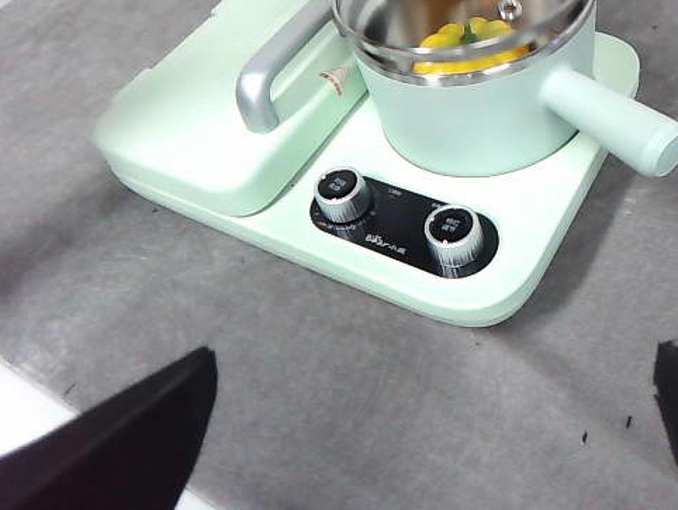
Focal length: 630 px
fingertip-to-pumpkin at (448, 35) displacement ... right 0.009 metres, then up 0.034 metres, then forward 0.291 metres
